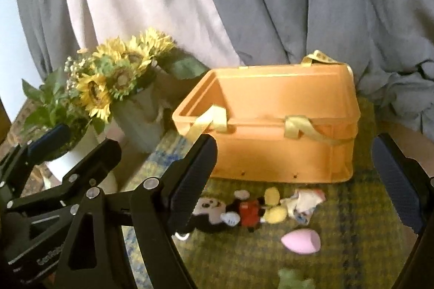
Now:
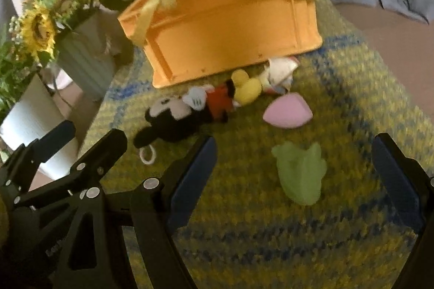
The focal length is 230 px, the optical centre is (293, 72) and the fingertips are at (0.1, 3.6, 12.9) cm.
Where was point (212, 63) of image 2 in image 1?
[252, 171]
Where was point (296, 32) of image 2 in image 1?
[329, 169]
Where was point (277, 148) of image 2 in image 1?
[283, 272]
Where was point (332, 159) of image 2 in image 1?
[322, 284]
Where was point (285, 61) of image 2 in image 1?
[312, 195]
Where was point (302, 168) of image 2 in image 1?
out of view
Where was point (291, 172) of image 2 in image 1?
out of view
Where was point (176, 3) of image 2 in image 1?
[226, 129]
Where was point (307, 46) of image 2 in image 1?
[337, 179]
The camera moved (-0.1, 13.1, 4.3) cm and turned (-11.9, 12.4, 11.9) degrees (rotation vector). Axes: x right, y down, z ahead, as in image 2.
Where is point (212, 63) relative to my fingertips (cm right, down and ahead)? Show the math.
Match in image 1: (252, 171)
Lens distortion: too large to triangulate
Depth: about 34.6 cm
Right of the camera: about -12.7 cm
Down from the camera: about -1.4 cm
Offset = (right, down, depth) - fingertips = (-12.7, -1.4, 34.6) - (0.1, 3.6, 12.9) = (-12.8, -5.0, 21.7) cm
Between the fingers? no
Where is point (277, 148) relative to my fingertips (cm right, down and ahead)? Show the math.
Match in image 1: (283, 272)
Lens distortion: too large to triangulate
Depth: about 20.2 cm
Right of the camera: about -1.4 cm
Down from the camera: about 7.0 cm
Offset = (right, down, depth) - fingertips = (-1.4, 7.0, 20.2) - (0.1, 3.6, 12.9) = (-1.5, 3.4, 7.3) cm
Between the fingers? no
